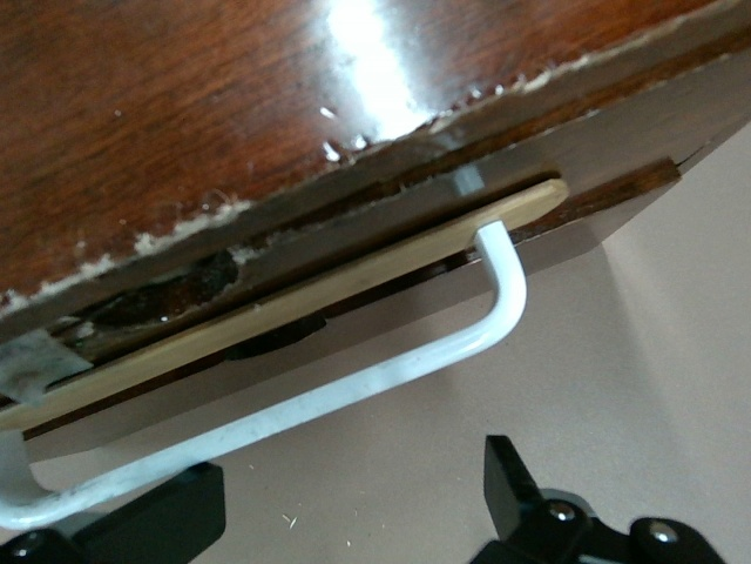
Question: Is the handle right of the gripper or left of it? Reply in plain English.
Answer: Easy: left.

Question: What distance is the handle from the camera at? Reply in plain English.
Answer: Estimated at 4.8 inches.

